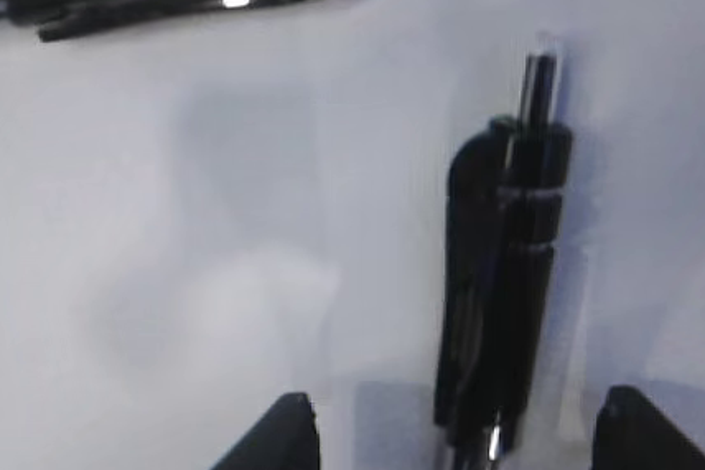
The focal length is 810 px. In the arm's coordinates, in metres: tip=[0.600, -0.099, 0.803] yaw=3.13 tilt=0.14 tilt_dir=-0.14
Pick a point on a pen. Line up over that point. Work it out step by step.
Pen: pixel (511, 172)
Going straight down, the gripper lands at: (449, 413)
Error right in the image ≈ 0.009 m
Error up in the image ≈ 0.038 m
Image right, in the arm's axes = (cos(yaw), sin(yaw)) = (cos(3.13), sin(3.13)) = (-1.000, 0.012)
Image up, in the arm's axes = (-sin(yaw), cos(yaw)) = (-0.012, -1.000)
Move = error right × image right + error up × image up = 0.009 × (-1.000, 0.012) + 0.038 × (-0.012, -1.000) = (-0.009, -0.038) m
New position = tip + move = (0.600, -0.099) + (-0.009, -0.038) = (0.591, -0.137) m
Length of the move = √((-0.009)² + (-0.038)²) = 0.039 m
Lined up before the move (within 0.02 m)? 0.039 ≥ 0.02, so no
